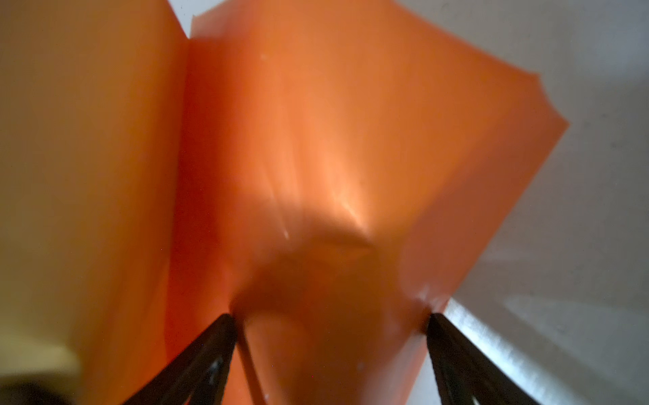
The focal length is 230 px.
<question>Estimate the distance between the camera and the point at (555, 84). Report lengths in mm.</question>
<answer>About 81 mm.</answer>
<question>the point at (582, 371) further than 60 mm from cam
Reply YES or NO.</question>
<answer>YES.</answer>
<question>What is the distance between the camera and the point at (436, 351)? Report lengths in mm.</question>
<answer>About 87 mm.</answer>
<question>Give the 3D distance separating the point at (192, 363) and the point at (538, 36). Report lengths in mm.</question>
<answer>About 157 mm.</answer>
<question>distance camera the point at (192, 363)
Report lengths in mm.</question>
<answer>About 67 mm.</answer>
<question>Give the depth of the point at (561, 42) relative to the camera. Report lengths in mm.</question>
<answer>About 80 mm.</answer>
